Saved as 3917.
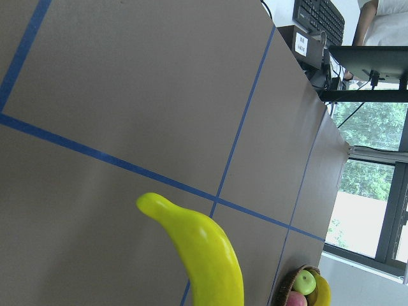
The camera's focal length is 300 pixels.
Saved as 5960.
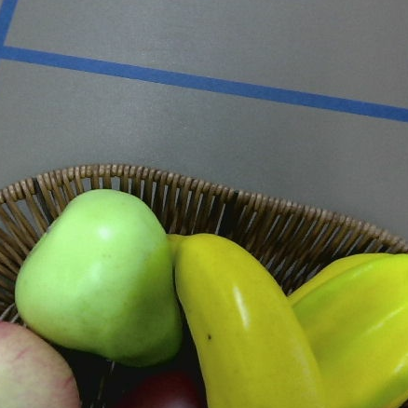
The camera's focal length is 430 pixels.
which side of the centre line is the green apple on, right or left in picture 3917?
right

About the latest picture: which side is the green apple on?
left

